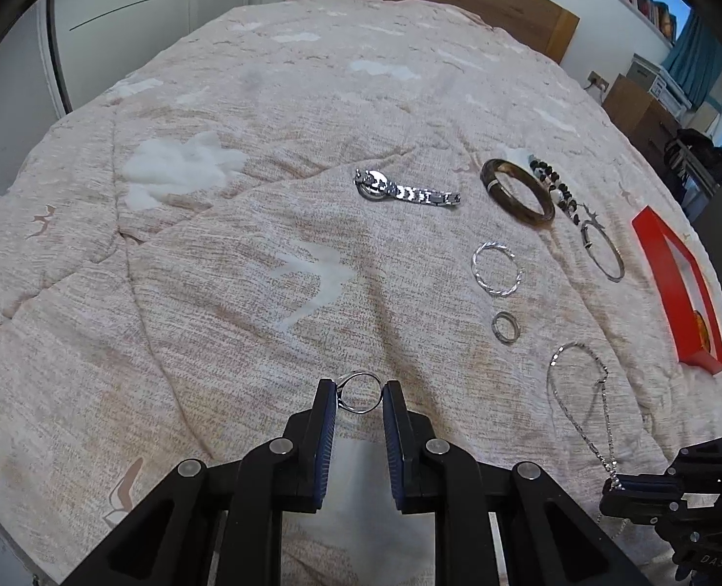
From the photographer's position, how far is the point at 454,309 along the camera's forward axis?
167 millimetres

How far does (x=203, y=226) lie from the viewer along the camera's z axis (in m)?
0.157

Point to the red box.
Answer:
[665,268]

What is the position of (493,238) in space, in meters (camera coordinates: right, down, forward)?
(0.093, -0.039, 0.196)

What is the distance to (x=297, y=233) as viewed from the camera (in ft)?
0.544

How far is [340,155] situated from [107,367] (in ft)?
0.654

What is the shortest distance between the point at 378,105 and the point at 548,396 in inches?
11.29

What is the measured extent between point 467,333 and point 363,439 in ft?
0.271

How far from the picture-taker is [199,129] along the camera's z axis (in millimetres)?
194

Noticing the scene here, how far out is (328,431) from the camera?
0.296 ft

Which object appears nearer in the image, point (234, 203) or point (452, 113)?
point (234, 203)

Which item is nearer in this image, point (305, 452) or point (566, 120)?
point (305, 452)

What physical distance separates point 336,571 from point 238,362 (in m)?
0.103

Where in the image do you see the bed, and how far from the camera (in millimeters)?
(205,297), 139 millimeters

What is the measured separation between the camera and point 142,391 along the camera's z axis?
0.108 meters

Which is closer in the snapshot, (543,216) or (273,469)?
(273,469)

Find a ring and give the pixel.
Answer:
(360, 392)

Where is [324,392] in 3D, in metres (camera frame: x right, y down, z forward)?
(-0.013, 0.037, 0.107)

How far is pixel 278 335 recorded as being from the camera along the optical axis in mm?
139

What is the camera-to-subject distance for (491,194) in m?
0.210
